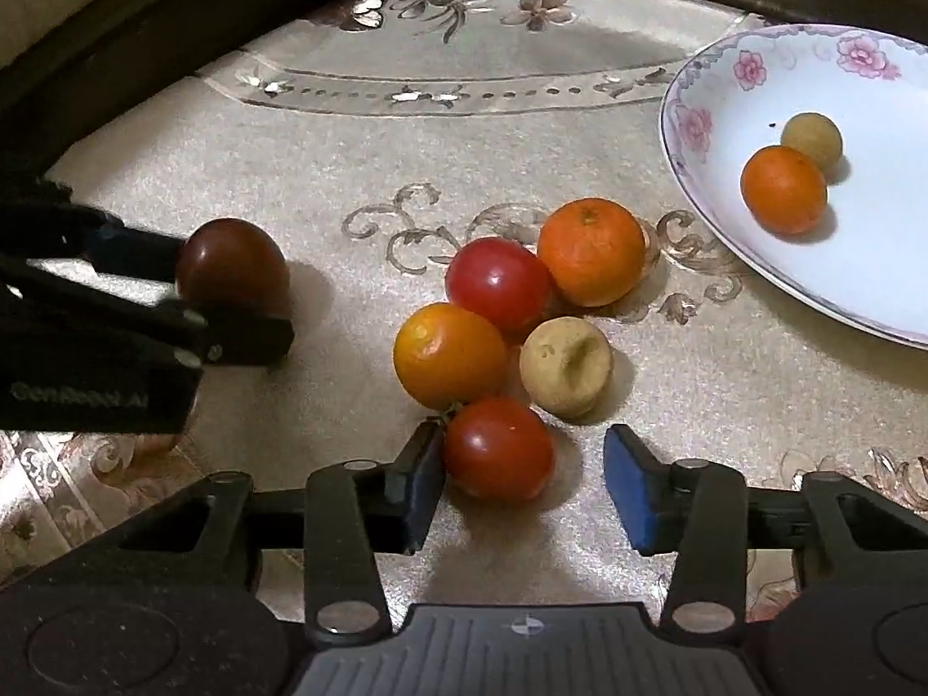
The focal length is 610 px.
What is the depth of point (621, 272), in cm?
18.6
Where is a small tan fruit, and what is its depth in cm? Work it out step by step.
Position in the image: (566, 359)
Edge pixels: (523, 344), (606, 386)
Size in the image = √((606 - 523)² + (386 - 344)²) = 93 px
Physical size ≈ 2.6 cm
Depth = focal length · physical size / size in the image = 610 · 2.6 / 93 = 17.1 cm
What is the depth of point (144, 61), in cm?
28.3
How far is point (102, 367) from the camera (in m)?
0.103
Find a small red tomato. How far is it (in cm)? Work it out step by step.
Position in the image: (497, 452)
Edge pixels: (493, 500), (505, 398)
Size in the image = √((505 - 493)² + (500 - 398)²) = 103 px
Physical size ≈ 2.7 cm
Depth = focal length · physical size / size in the image = 610 · 2.7 / 103 = 16.0 cm
